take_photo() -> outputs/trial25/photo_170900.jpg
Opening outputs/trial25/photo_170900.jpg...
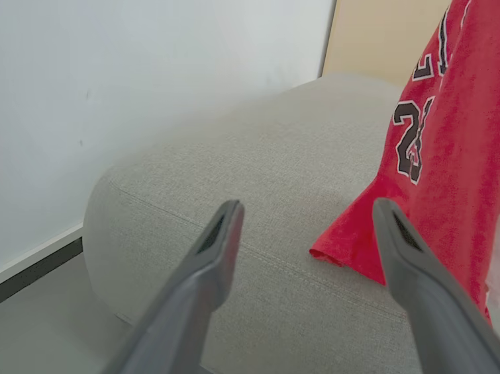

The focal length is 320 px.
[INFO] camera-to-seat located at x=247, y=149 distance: 52 cm
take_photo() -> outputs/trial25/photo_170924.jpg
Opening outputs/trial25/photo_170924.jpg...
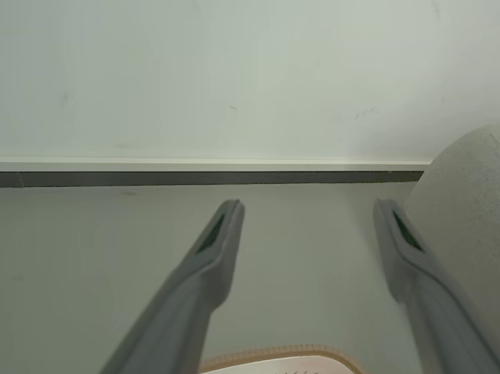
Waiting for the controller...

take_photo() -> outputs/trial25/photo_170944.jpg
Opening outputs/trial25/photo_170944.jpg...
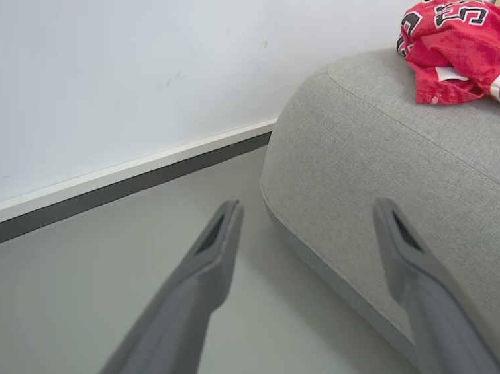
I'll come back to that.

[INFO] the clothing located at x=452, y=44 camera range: 31 cm
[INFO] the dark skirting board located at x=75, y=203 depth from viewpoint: 56 cm
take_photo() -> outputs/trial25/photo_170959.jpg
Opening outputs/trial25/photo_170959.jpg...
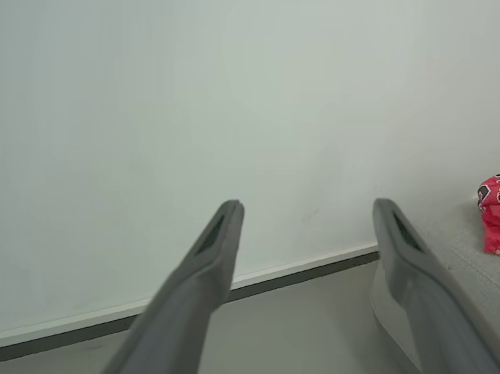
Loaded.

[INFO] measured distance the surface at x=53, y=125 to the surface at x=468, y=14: 82 cm
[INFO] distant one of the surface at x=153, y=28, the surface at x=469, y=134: The surface at x=469, y=134
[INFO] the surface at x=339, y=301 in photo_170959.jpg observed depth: 80 cm
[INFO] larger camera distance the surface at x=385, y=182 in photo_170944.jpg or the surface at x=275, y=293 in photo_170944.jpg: The surface at x=275, y=293 in photo_170944.jpg
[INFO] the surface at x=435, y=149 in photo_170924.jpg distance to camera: 79 cm
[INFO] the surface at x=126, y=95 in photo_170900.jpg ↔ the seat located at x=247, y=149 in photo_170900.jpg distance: 38 cm
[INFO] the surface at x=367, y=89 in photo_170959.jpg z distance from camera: 64 cm
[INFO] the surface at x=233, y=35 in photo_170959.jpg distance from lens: 52 cm
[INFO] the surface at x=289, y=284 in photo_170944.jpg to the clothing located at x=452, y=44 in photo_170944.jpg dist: 41 cm
